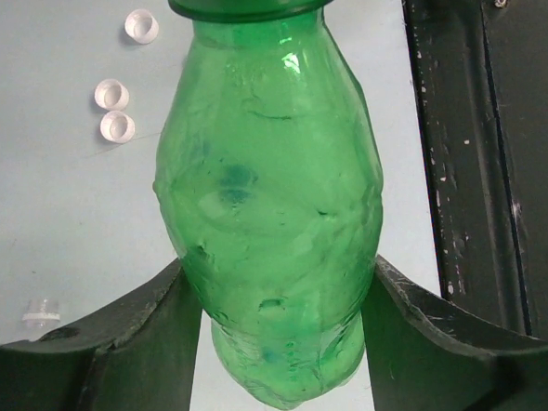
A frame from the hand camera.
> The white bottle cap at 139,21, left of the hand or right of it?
left
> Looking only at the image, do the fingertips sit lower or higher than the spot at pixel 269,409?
Higher
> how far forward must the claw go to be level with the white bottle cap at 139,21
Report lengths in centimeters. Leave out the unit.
32.9
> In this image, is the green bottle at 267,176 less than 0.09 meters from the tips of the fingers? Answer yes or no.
Yes
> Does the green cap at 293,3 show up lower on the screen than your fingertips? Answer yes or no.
No
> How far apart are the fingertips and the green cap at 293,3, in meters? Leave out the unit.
0.096
